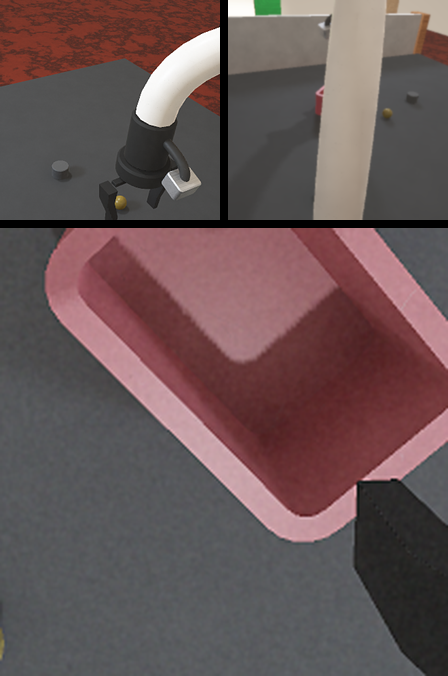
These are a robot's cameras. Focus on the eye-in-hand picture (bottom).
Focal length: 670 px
Prompt: How far off is the bin at x=262, y=317 from whoever took this picture in mm?
Response: I'd estimate 233 mm.

Prompt: Looking at this photo, what's the depth of the spot at pixel x=277, y=265 in mm?
Response: Around 226 mm.

Prompt: quick q: the spot at pixel x=102, y=555 under 100 mm from the cam? Write 1 for yes and 0 for no.
Response: 0

Prompt: What's the depth to the spot at pixel x=64, y=358 in mm?
Response: It's roughly 230 mm from the lens.

Prompt: From this vantage point, how far off is the spot at pixel x=85, y=644 in mm?
Response: It's about 281 mm away.

